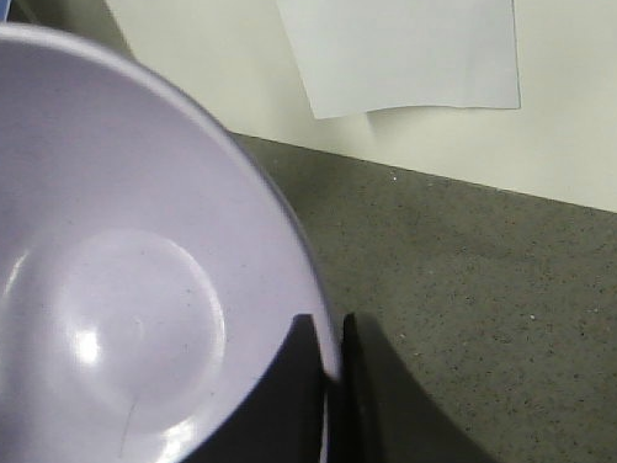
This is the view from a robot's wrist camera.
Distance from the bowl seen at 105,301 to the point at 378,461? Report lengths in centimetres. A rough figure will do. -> 11 centimetres
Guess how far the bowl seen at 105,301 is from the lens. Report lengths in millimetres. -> 166 millimetres
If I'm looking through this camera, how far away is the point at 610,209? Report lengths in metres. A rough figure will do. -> 0.56 metres
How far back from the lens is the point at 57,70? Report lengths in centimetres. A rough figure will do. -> 12 centimetres
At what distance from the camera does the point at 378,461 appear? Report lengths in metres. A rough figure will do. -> 0.07 metres
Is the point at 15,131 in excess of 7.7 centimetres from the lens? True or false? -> True
